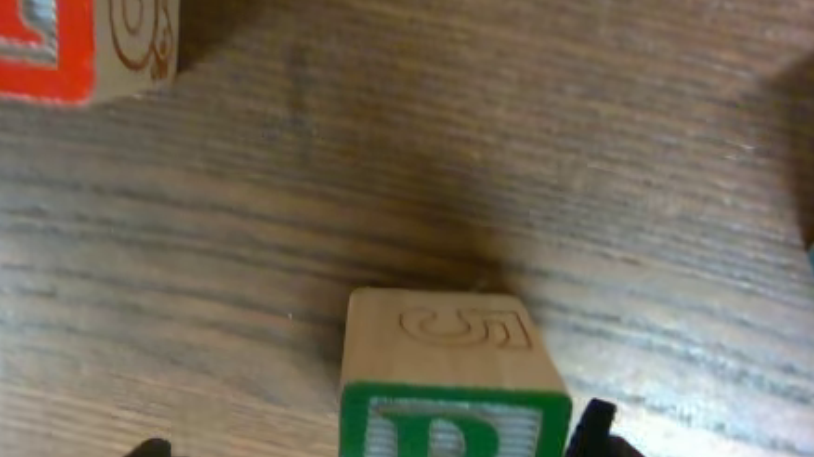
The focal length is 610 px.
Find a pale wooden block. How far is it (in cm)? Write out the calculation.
Position in the image: (454, 396)
Edge pixels: (341, 418), (566, 430)
Size in the image = √((566 - 341)² + (430 - 418)²) = 225 px
Actual size ≈ 3.0 cm
Distance from the camera = focal length · actual size / size in the image = 610 · 3.0 / 225 = 8.1 cm
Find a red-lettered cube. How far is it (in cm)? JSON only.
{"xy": [17, 8], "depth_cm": 6.3}
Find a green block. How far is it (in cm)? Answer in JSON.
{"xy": [450, 450], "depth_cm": 8.1}
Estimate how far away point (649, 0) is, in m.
0.09
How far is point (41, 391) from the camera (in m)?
0.12
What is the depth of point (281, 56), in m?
0.09
